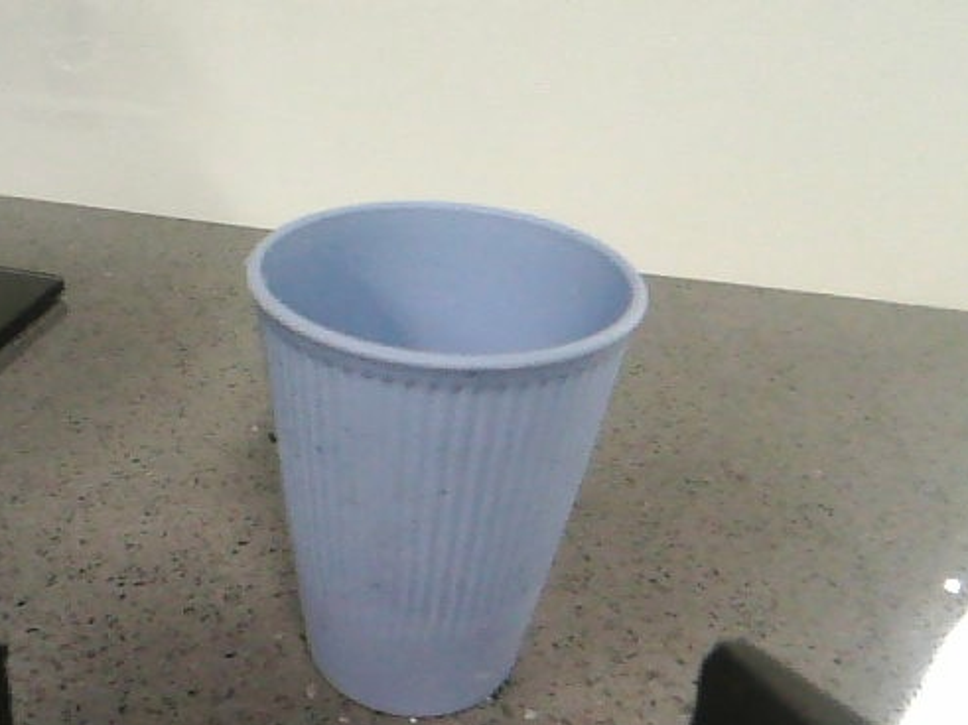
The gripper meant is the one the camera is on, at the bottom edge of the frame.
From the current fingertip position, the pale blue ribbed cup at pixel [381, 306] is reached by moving 0.4 cm to the right, 2.2 cm up and 13.5 cm forward.
